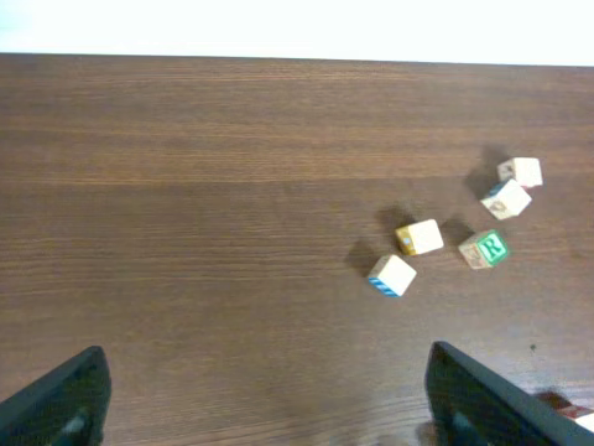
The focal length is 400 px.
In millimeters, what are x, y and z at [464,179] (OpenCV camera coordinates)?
(196, -52, 485)

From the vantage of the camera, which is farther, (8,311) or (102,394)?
(8,311)

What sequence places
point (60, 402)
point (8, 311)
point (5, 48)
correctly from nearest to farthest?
point (60, 402) → point (8, 311) → point (5, 48)

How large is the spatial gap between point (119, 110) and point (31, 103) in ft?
0.29

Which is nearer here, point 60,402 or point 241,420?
point 60,402

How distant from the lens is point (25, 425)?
6.0 centimetres

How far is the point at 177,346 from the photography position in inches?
15.06

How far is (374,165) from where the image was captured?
1.524 ft

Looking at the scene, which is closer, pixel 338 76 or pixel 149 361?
pixel 149 361

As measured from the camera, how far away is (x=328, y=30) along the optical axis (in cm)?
43.1

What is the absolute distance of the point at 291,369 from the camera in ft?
1.31

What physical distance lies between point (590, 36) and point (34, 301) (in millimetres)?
679

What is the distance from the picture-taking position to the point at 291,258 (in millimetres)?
423

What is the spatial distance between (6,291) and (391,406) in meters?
0.39

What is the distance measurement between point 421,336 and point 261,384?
0.18 metres

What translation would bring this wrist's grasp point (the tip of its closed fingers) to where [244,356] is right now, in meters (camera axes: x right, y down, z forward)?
(-0.045, 0.097, 0.299)

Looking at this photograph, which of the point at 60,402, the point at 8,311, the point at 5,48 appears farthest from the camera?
the point at 5,48

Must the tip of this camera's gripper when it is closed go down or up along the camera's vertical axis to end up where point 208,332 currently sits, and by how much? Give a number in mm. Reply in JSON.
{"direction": "down", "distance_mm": 74}

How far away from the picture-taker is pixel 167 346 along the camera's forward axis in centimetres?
38.1

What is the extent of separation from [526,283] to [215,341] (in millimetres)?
354

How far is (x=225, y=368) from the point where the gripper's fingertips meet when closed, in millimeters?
318

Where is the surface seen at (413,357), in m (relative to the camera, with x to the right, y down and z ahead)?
(0.122, 0.141, 0.428)

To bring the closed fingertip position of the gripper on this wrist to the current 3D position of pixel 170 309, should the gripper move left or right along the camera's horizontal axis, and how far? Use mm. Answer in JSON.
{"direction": "left", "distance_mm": 118}

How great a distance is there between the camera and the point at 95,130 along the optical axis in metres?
0.41

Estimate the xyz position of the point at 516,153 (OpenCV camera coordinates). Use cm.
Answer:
(26.8, -8.6, 50.7)

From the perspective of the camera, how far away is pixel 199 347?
1.268ft

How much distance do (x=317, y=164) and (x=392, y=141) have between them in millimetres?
97
